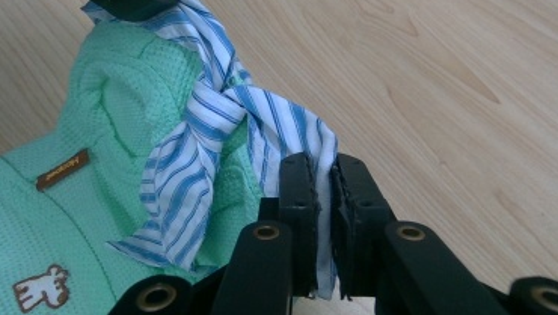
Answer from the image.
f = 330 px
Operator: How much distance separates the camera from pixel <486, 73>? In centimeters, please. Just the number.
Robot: 21.7
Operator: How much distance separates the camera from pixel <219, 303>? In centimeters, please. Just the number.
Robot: 5.1
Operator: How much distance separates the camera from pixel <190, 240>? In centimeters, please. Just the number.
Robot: 10.4
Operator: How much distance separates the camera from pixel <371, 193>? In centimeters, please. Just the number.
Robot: 7.5
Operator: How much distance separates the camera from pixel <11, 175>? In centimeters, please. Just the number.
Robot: 18.7
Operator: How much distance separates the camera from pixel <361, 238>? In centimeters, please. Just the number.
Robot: 7.0
